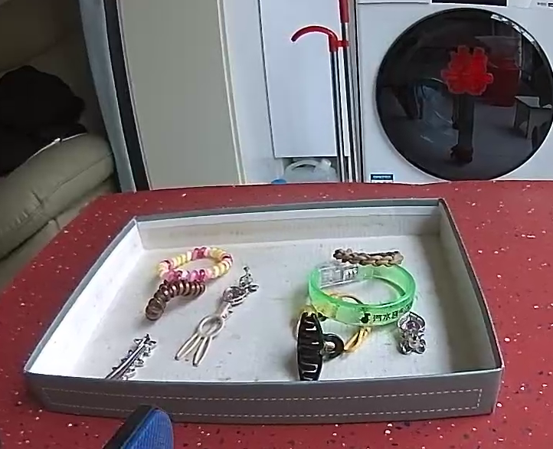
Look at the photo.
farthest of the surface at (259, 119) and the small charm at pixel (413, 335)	the surface at (259, 119)
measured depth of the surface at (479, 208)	17.6 inches
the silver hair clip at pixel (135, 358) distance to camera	12.1 inches
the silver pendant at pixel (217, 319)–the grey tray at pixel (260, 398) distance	4.0 inches
